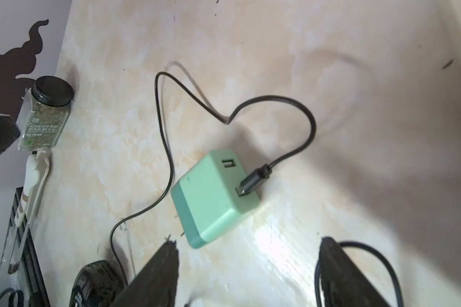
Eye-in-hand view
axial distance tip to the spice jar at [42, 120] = 23 cm
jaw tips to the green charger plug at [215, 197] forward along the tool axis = 4 cm
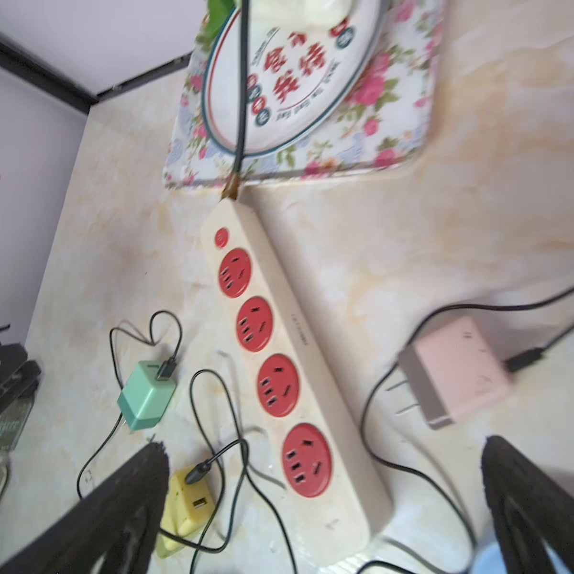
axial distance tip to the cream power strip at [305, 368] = 10 cm
